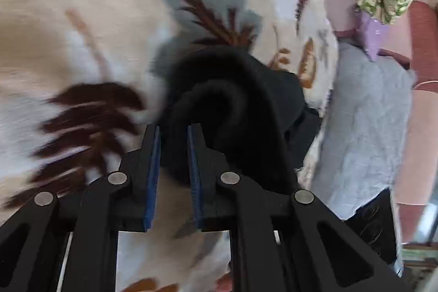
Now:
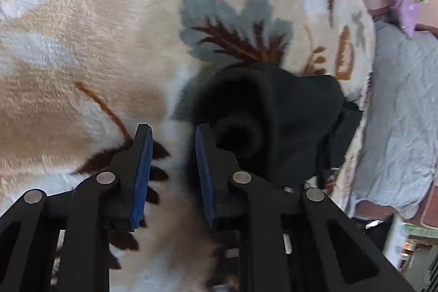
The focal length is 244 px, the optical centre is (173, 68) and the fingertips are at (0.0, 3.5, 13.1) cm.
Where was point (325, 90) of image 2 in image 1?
[291, 87]
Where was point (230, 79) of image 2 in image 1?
[216, 54]
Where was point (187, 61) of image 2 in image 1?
[168, 22]
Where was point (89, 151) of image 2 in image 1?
[68, 81]
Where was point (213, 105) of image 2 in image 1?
[192, 72]
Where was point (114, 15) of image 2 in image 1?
out of view
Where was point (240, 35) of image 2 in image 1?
[215, 14]
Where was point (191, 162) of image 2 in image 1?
[162, 121]
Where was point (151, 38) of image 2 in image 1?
out of view
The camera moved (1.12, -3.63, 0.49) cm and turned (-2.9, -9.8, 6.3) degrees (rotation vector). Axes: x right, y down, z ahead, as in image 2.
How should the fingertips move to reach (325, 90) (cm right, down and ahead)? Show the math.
Match in image 1: (291, 87)
Lens distortion: too large to triangulate
Depth by eye: about 23.5 cm
Right of the camera: about 17.1 cm
Down from the camera: about 2.4 cm
From the fingertips = (right, down, depth) - fingertips = (17.1, 2.4, 23.5) - (0.0, 3.5, 13.1) = (17.1, -1.1, 10.4) cm
Between the fingers? no
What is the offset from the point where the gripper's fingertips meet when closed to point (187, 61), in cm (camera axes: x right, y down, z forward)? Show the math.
Match in image 1: (168, 22)
Lens distortion: small
Without the rotation = (168, 22) rotated by (2.9, 9.8, -6.3) degrees = (204, 7)
Parallax in y = 7 - 61 = -54 px
Pixels from centre = 7 - 68 = -61 px
Depth = (focal length * move down - pixels from centre * move ahead) / parallax = (244 * (-3.63) - (-61) * 0.49) / (-54) = (-885.72 - (-29.89)) / (-54) = -855.83 / (-54) = 15.8 cm
Right of the camera = (x - centre x) * depth / focal length = (187 - 173) * 15.8 / 244 = 0.9 cm
Down from the camera = (y - centre y) * depth / focal length = (61 - 68) * 15.8 / 244 = -0.5 cm
From the fingertips = (right, down, depth) - fingertips = (0.9, -0.5, 15.8) - (0.0, 3.5, 13.1) = (0.9, -4.0, 2.7) cm
Between the fingers? no
